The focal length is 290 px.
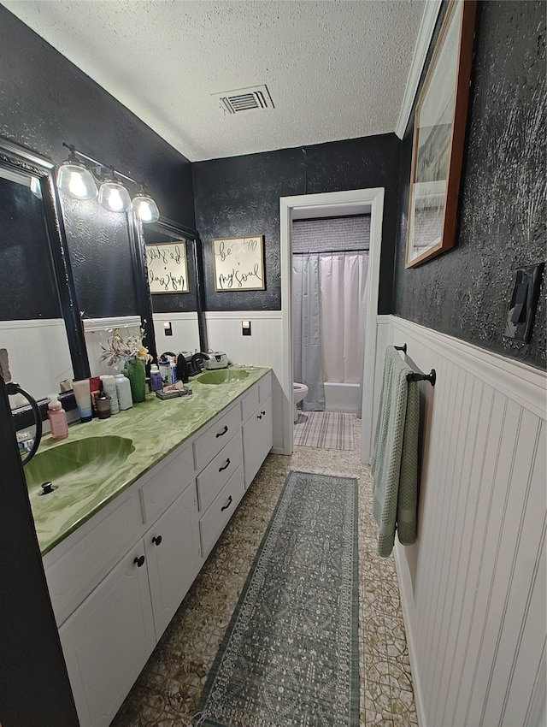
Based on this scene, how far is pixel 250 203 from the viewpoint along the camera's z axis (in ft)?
7.62

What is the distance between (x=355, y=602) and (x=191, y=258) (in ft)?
8.23

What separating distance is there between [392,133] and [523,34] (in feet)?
6.10

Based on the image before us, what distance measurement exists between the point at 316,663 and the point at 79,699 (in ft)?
2.70

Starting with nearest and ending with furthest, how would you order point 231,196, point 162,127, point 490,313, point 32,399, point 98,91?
point 490,313
point 32,399
point 98,91
point 162,127
point 231,196

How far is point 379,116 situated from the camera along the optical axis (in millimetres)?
1808

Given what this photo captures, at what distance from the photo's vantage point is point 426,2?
3.58 ft

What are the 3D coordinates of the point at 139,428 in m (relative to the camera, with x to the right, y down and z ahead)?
(-0.61, 0.29, 1.31)

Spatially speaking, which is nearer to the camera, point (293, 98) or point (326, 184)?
point (293, 98)

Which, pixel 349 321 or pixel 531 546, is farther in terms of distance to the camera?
pixel 349 321

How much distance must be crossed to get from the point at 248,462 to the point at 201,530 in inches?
25.9

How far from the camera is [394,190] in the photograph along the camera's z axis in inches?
82.0

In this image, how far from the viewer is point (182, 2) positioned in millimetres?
1087

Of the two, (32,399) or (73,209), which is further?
(73,209)

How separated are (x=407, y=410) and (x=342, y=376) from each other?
2726 mm

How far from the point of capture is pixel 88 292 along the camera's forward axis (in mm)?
1459

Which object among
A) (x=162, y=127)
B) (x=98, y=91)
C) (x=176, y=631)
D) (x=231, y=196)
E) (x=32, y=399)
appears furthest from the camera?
(x=231, y=196)

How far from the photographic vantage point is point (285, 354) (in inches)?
98.0

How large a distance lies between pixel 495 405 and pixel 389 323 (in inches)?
69.5

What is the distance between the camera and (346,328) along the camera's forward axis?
361cm

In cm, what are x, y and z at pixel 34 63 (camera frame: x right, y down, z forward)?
(-98, -123, 118)

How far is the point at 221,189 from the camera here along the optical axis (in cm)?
235

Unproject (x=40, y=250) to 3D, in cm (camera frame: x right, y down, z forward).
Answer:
(-100, -49, 123)
